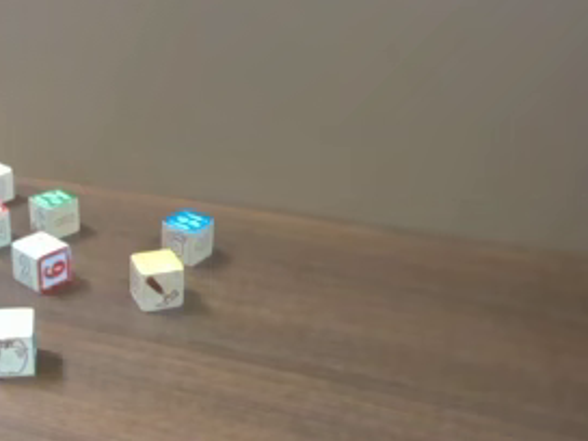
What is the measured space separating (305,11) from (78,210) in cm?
24.6

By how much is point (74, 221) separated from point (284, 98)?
0.206 meters

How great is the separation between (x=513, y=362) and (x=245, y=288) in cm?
18.5

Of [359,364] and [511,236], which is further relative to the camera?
[511,236]

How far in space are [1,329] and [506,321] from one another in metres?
0.340

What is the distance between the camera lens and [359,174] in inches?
24.67

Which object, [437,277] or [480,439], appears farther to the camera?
[437,277]

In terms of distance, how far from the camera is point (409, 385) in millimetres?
429

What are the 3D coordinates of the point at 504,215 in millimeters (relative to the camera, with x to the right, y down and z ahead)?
(175, -4, 624)

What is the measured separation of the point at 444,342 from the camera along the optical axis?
48.0 centimetres

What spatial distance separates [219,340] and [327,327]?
0.249ft

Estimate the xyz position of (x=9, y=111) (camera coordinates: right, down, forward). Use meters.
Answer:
(-0.274, -0.106, 0.648)

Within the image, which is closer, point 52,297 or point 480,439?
point 480,439

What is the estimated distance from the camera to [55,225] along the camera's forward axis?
1.803ft

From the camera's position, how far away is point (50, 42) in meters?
0.615

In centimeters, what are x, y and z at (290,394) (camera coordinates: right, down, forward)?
(-0.3, 10.1, 40.8)

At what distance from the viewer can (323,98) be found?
23.75 inches

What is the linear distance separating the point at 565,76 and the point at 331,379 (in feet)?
1.021

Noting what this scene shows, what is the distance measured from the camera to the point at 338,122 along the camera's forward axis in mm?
609

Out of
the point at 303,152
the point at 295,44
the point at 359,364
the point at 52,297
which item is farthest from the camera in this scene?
the point at 303,152

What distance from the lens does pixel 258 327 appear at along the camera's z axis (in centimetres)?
47.0

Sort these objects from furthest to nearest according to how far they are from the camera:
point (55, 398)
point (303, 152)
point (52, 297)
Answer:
point (303, 152)
point (52, 297)
point (55, 398)

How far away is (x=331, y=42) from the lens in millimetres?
584
